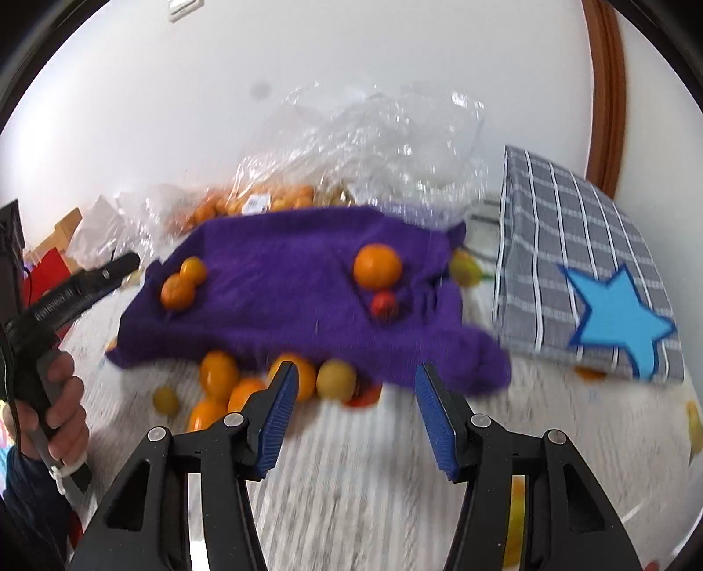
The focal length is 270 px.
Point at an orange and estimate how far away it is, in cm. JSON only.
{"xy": [377, 264], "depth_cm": 23.3}
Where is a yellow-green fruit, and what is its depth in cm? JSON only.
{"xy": [335, 377], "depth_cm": 17.1}
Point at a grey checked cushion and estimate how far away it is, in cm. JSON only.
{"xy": [582, 233], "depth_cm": 23.9}
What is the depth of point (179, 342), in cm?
19.9
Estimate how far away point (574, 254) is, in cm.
22.9
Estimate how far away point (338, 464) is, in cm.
14.7
